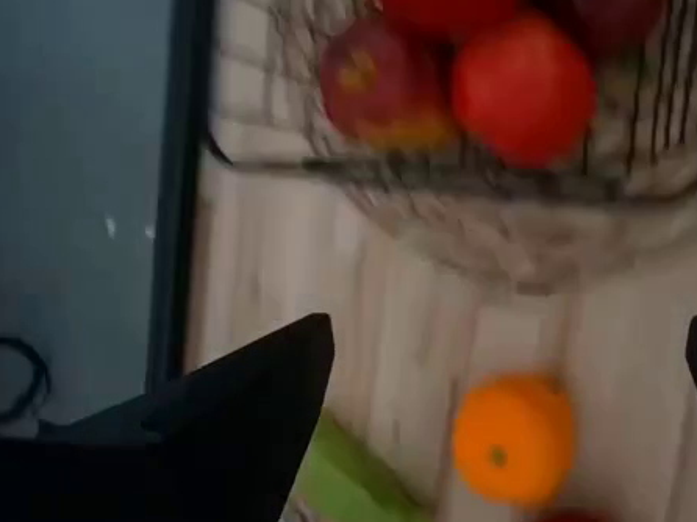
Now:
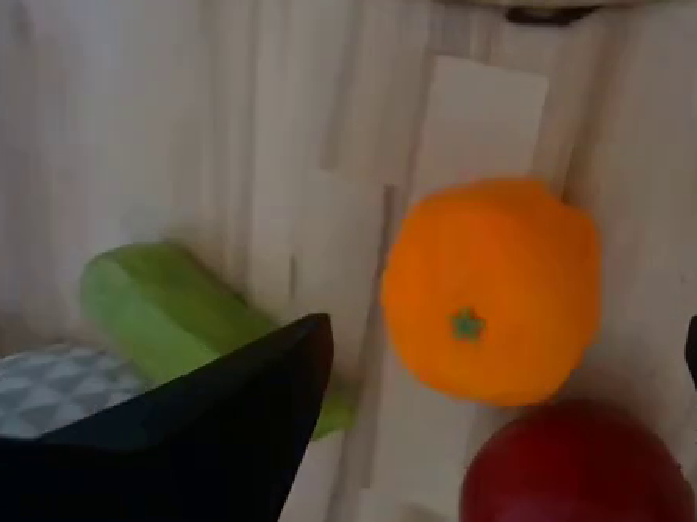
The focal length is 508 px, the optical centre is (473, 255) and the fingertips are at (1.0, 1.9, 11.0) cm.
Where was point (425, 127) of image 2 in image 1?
[474, 346]
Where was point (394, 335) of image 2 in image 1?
[458, 463]
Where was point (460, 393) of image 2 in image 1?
[495, 495]
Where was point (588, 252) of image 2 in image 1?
[562, 421]
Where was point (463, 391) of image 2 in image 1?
[497, 493]
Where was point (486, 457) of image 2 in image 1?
out of view
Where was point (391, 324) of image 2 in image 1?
[457, 458]
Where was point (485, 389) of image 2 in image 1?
[509, 492]
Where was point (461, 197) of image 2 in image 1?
[495, 392]
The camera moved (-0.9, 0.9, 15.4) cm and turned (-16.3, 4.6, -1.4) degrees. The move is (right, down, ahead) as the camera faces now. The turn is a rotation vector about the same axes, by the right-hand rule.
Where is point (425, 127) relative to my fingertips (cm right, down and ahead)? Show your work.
In image 1: (474, 346)
Lens distortion: small
With the camera's turn undone = (474, 346) rotated by (16.3, -4.6, 1.4) degrees = (433, 200)
Shift in y = 200 - 127 = 73 px
Pixels from centre = 200 - 255 = -55 px
Depth = (focal length × move down - pixels from centre × move ahead) / shift = (508 × 0.9 - (-55) × 15.4) / 73 = (457.2 - (-847)) / 73 = 1304.2 / 73 = 17.9 cm
Right of the camera = (x - centre x) × depth / focal length = (425 - 473) × 17.9 / 508 = -1.7 cm
Down from the camera = (y - centre y) × depth / focal length = (127 - 255) × 17.9 / 508 = -4.5 cm
Offset = (right, down, depth) - fingertips = (-1.7, -4.5, 17.9) - (1.0, 1.9, 11.0) = (-2.7, -6.4, 6.9) cm
Between the fingers? no
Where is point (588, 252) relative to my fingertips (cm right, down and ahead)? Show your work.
In image 1: (562, 421)
Lens distortion: small
With the camera's turn undone = (562, 421) rotated by (16.3, -4.6, 1.4) degrees = (515, 271)
Shift in x = 515 - 588 = -73 px
Pixels from centre = 515 - 473 = 42 px
Depth = (focal length × move right - pixels from centre × move ahead) / shift = (508 × (-0.9) - 42 × 15.4) / (-73) = (-457.2 - 646.8) / (-73) = -1104 / (-73) = 15.1 cm
Right of the camera = (x - centre x) × depth / focal length = (588 - 473) × 15.1 / 508 = 3.4 cm
Down from the camera = (y - centre y) × depth / focal length = (252 - 255) × 15.1 / 508 = -0.1 cm
Offset = (right, down, depth) - fingertips = (3.4, -0.1, 15.1) - (1.0, 1.9, 11.0) = (2.4, -2.0, 4.1) cm
Between the fingers? no
